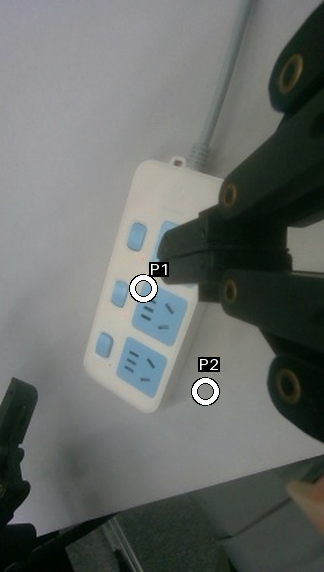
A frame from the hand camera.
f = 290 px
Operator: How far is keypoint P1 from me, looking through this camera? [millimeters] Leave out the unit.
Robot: 198
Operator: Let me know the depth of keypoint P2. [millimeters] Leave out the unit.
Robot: 217
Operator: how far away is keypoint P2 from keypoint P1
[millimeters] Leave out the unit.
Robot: 91
